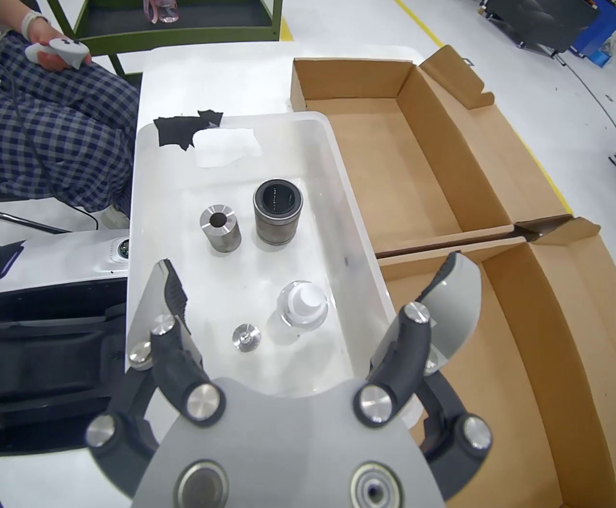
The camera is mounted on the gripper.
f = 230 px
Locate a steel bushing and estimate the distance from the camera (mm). <220, 228>, 242 mm
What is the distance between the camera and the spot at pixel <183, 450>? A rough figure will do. The camera is 49 mm from the spot at pixel <183, 450>.
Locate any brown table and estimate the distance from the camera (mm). The camera can't see the brown table from here.
